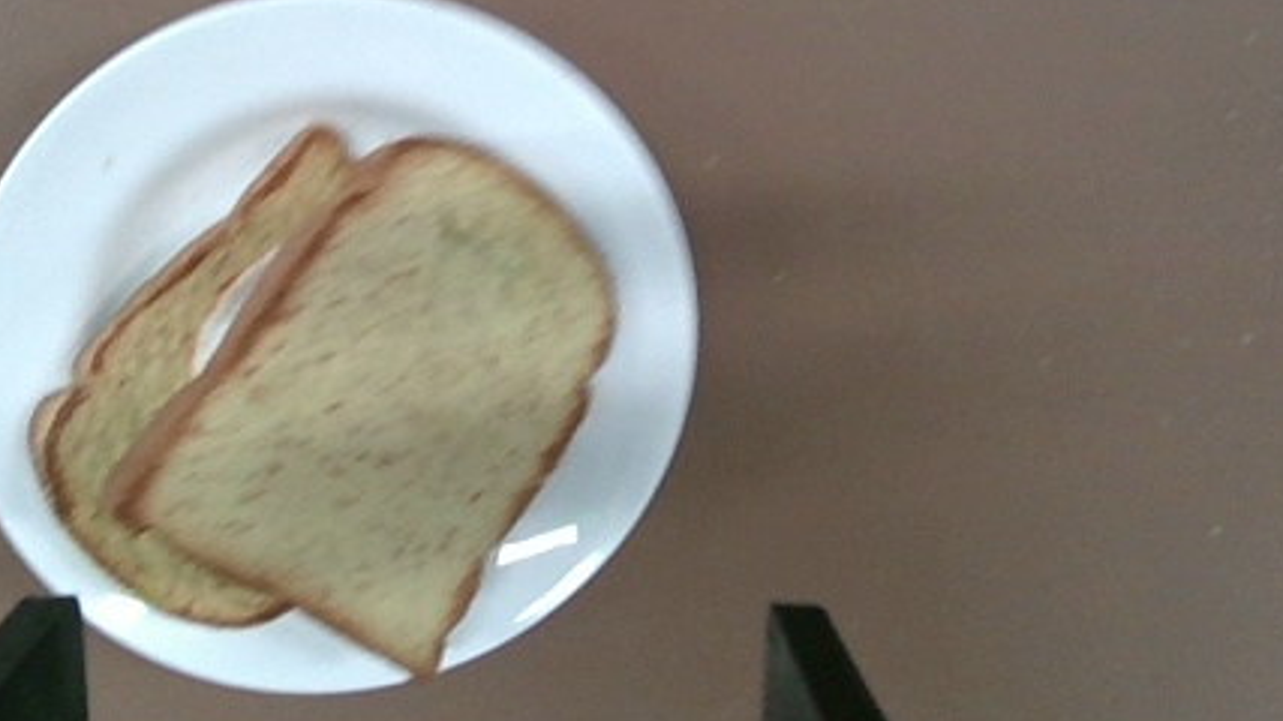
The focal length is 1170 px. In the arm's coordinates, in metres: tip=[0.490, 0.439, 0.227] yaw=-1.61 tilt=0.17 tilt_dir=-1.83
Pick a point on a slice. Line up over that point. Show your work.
Slice: pixel (395, 392)
Going straight down, the gripper lands at: (370, 331)
Error right in the image ~ 0.007 m
Error up in the image ~ -0.020 m
Image right, in the arm's axes = (cos(yaw), sin(yaw)) = (cos(-1.61), sin(-1.61)) = (-0.039, -0.999)
Image up, in the arm's axes = (-sin(yaw), cos(yaw)) = (0.999, -0.039)
Move = error right * image right + error up * image up = 0.007 * (-0.039, -0.999) + (-0.020) * (0.999, -0.039) = (-0.020, -0.006) m
Goal = tip + move = (0.490, 0.439) + (-0.020, -0.006) = (0.470, 0.433) m
Distance to move = sqrt((-0.020)**2 + (-0.006)**2) = 0.021 m
Lined up before the move (within 0.02 m)? 0.021 >= 0.02, so no
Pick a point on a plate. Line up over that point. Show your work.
Plate: pixel (148, 151)
Going straight down, the gripper lands at: (370, 331)
Error right in the image ~ -0.061 m
Error up in the image ~ 0.050 m
Image right, in the arm's axes = (cos(yaw), sin(yaw)) = (cos(-1.61), sin(-1.61)) = (-0.039, -0.999)
Image up, in the arm's axes = (-sin(yaw), cos(yaw)) = (0.999, -0.039)
Move = error right * image right + error up * image up = -0.061 * (-0.039, -0.999) + 0.050 * (0.999, -0.039) = (0.052, 0.059) m
Goal = tip + move = (0.490, 0.439) + (0.052, 0.059) = (0.542, 0.498) m
Distance to move = sqrt(0.052**2 + 0.059**2) = 0.079 m
Lined up before the move (within 0.02 m)? 0.079 >= 0.02, so no
